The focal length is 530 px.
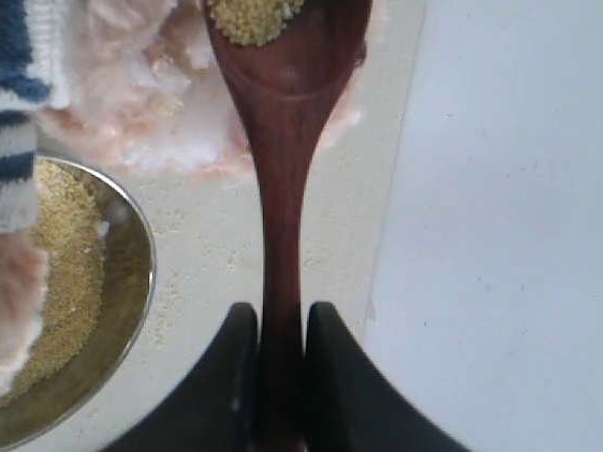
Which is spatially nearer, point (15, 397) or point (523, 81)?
point (15, 397)

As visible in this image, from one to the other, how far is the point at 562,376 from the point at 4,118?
46.7cm

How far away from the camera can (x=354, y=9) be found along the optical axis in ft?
0.365

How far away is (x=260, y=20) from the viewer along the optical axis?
10.7 cm

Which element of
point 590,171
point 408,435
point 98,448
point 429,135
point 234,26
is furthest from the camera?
point 429,135

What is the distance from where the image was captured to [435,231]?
0.522m

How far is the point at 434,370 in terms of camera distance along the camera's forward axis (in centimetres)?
54.2

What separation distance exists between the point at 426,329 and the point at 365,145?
196mm

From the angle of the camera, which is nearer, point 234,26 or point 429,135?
point 234,26

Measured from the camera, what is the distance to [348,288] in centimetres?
54.0

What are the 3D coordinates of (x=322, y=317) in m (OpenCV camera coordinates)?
(0.004, 0.018, 0.108)

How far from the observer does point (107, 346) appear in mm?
276

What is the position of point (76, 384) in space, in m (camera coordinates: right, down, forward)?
(-0.112, 0.079, 0.267)

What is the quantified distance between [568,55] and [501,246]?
0.166m

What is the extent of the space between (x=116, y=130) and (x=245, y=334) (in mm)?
74

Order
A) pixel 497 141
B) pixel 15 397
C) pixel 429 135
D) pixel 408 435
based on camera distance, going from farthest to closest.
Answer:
pixel 429 135
pixel 497 141
pixel 15 397
pixel 408 435

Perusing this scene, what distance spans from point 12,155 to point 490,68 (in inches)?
16.93

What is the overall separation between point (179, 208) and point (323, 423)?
28.0cm

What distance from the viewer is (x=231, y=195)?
38.3 centimetres

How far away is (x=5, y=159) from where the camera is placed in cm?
12.9

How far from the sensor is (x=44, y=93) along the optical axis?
12.6cm

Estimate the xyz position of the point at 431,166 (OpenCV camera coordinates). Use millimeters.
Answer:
(126, -57, 516)

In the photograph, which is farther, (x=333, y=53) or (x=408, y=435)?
(x=333, y=53)
